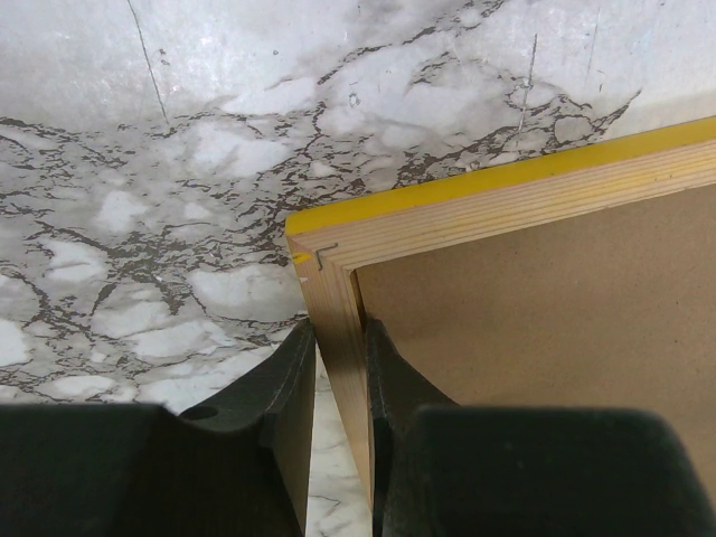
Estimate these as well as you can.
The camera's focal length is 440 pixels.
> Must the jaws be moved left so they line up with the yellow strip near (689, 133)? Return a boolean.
false
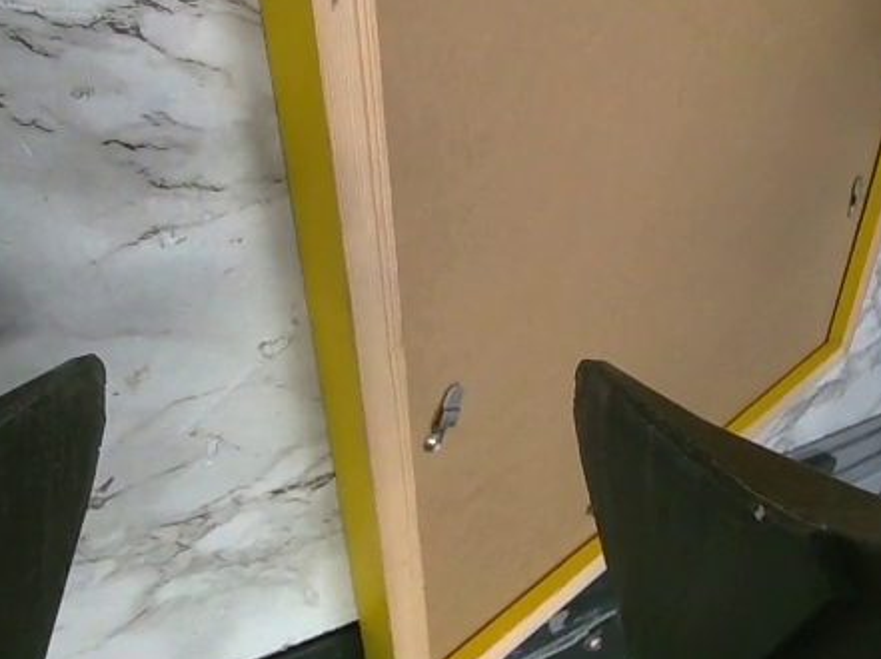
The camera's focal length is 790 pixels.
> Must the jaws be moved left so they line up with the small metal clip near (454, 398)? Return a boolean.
false
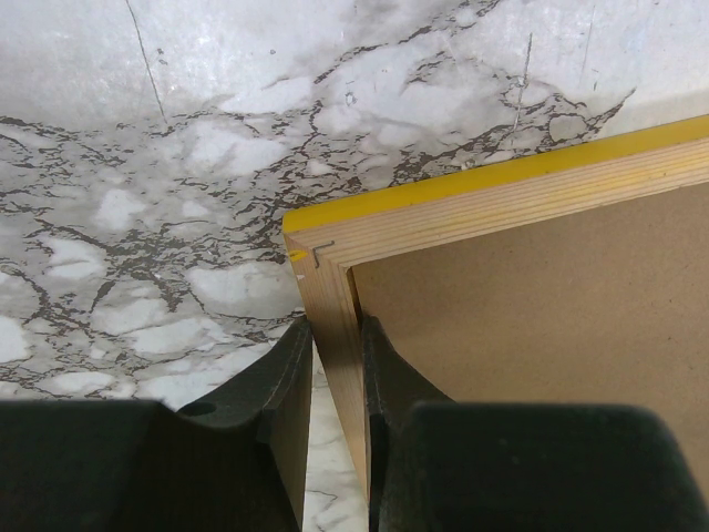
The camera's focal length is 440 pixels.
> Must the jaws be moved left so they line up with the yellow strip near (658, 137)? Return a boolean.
false
